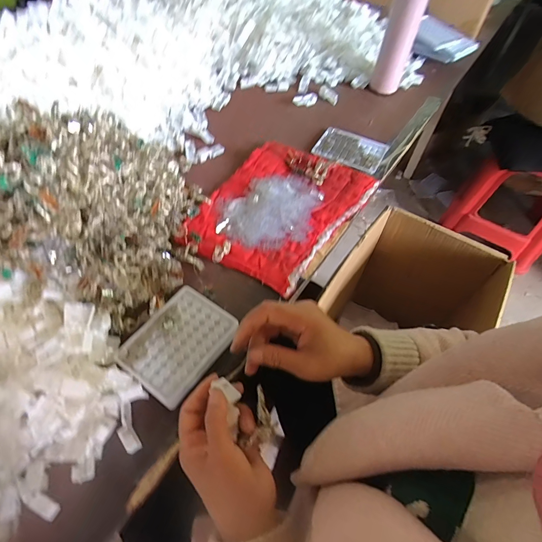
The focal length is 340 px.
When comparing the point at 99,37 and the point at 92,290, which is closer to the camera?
the point at 92,290

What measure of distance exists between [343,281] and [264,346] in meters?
0.583

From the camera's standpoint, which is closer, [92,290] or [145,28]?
[92,290]

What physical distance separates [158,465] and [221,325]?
17.1 centimetres

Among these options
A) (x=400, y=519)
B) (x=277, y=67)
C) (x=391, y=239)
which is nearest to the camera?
(x=400, y=519)

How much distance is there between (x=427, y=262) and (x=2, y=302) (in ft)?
2.974

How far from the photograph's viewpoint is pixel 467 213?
139.9cm

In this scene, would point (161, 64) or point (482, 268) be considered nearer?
point (161, 64)

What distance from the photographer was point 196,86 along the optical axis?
75.2 cm

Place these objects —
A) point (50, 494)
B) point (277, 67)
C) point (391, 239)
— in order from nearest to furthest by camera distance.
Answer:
point (50, 494)
point (277, 67)
point (391, 239)

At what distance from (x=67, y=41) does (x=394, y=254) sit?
0.874 metres

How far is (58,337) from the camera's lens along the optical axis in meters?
0.368

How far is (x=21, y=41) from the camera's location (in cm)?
62.3

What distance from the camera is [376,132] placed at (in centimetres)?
86.6

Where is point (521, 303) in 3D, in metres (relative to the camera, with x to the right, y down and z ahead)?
(0.995, 0.134, 1.397)

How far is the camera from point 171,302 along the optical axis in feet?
1.463

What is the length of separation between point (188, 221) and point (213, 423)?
1.131ft

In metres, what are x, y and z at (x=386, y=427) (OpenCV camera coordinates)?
(0.086, 0.118, 0.256)

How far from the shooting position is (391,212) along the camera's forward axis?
2.952 ft

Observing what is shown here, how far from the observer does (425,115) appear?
0.774 meters

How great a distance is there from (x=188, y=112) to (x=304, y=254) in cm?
42.2

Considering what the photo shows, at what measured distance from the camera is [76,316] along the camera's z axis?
1.250 feet

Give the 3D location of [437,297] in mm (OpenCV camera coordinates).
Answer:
(464, 77, 973)
